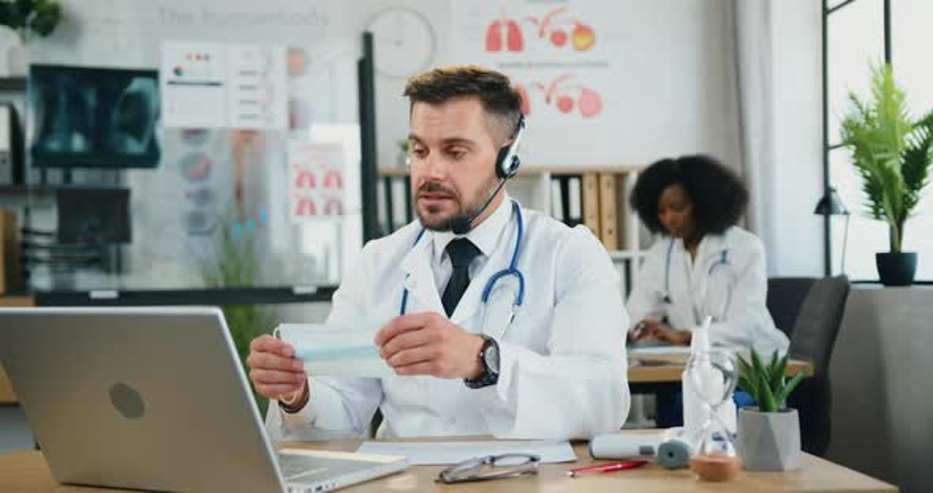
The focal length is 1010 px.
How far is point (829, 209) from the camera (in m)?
4.62
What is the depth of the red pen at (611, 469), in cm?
142.5
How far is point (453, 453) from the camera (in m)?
1.59
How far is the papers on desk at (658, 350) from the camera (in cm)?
338.5
